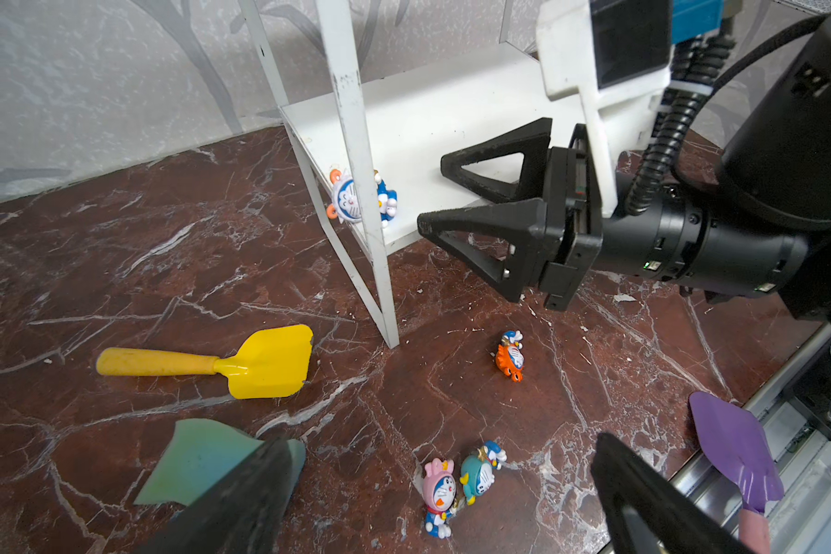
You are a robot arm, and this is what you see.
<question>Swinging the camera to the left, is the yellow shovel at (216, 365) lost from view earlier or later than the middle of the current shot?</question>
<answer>Later</answer>
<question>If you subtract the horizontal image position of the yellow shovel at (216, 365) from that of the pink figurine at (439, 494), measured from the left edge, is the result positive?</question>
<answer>Yes</answer>
